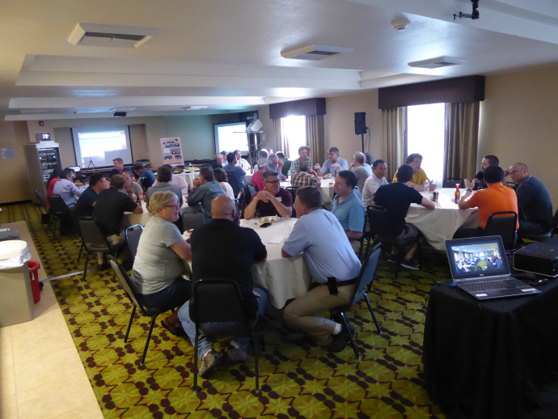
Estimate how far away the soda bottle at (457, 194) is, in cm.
475.4
